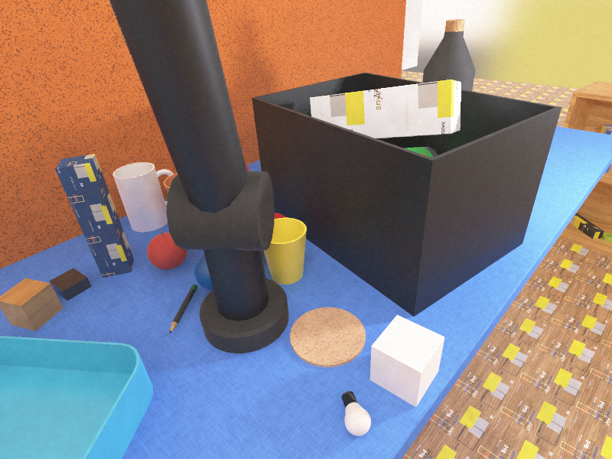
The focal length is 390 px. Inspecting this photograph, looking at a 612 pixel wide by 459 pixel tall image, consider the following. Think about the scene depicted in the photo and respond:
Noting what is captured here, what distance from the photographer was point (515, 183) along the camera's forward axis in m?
0.531

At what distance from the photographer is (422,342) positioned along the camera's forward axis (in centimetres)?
40.9

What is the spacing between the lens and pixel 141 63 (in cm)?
29.1

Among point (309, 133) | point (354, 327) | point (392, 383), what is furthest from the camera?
point (309, 133)

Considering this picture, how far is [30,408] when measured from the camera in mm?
432

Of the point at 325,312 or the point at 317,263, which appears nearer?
the point at 325,312

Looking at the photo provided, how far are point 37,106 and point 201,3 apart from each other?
1.645 ft

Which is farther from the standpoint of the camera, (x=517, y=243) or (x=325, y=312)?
(x=517, y=243)

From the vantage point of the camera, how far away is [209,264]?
0.446 metres

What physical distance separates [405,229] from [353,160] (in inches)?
4.43

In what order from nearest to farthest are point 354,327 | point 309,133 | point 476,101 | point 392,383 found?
1. point 392,383
2. point 354,327
3. point 309,133
4. point 476,101

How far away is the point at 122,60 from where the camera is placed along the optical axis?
0.698 m

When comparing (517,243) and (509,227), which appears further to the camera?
(517,243)

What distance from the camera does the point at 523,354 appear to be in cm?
129.3

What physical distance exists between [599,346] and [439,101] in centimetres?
124.3

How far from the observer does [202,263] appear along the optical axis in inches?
21.91

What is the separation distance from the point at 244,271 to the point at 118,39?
0.516 m

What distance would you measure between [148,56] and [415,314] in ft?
1.380

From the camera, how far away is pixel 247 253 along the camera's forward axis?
43.6 cm

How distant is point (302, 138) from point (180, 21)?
32.1cm

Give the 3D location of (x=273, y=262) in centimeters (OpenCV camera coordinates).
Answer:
(-4.7, 4.7, 56.1)

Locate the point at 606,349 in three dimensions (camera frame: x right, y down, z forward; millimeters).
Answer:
(990, 397, 1288)

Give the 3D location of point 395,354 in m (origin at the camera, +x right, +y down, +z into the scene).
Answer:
(0.091, 0.127, 0.398)
